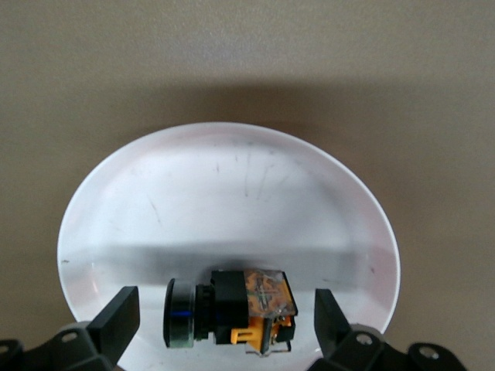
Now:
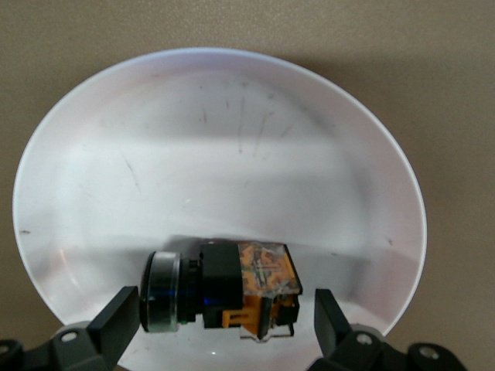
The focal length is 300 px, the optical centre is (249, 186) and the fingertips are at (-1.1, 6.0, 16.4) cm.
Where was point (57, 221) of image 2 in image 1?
[91, 250]
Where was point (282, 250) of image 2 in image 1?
[281, 277]
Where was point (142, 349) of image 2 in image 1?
[157, 364]
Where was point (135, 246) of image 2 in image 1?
[155, 272]
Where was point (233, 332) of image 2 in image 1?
[239, 348]
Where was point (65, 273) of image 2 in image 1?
[93, 292]
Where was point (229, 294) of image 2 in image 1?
[237, 315]
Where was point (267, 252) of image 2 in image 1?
[268, 278]
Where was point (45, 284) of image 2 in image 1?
[76, 301]
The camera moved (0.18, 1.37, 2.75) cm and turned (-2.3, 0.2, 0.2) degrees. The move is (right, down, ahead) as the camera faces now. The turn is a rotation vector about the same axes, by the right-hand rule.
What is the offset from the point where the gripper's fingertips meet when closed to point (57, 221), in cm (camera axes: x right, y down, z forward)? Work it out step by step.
Same point in image 1: (91, 250)
Lens distortion: small
Corrected for the turn = (91, 250) rotated by (2.3, -0.2, -0.2) degrees = (91, 238)
Parallax in x = 91 - 57 = 34 px
Pixels from centre = 91 - 249 = -158 px
Depth = (focal length × move right - pixels from centre × move ahead) / parallax = (300 × 0.18 - (-158) × 2.75) / 34 = (54 - (-434.5)) / 34 = 488.5 / 34 = 14.4 cm
Right of the camera = (x - centre x) × depth / focal length = (57 - 249) × 14.4 / 300 = -9.2 cm
Down from the camera = (y - centre y) × depth / focal length = (221 - 186) × 14.4 / 300 = 1.7 cm
From the fingertips = (right, down, depth) - fingertips = (-9.2, 1.7, 14.4) - (-1.1, 6.0, 16.4) = (-8.1, -4.3, -2.0) cm
Is that point where the fingertips would close? no
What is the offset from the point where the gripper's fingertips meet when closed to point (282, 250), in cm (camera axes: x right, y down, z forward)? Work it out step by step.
Same point in image 1: (281, 277)
Lens distortion: small
Corrected for the turn = (281, 277) rotated by (2.3, -0.2, -0.2) degrees = (280, 264)
Parallax in y = 264 - 250 = 14 px
Pixels from centre = 264 - 186 = 78 px
Depth = (focal length × move down - pixels from centre × move ahead) / parallax = (300 × 1.37 - 78 × 2.75) / 14 = (411 - 214.5) / 14 = 196.5 / 14 = 14.0 cm
Right of the camera = (x - centre x) × depth / focal length = (282 - 249) × 14.0 / 300 = 1.5 cm
Down from the camera = (y - centre y) × depth / focal length = (250 - 186) × 14.0 / 300 = 3.0 cm
From the fingertips = (right, down, depth) - fingertips = (1.5, 3.0, 14.0) - (-1.1, 6.0, 16.4) = (2.6, -3.0, -2.4) cm
Is that point where the fingertips would close? no
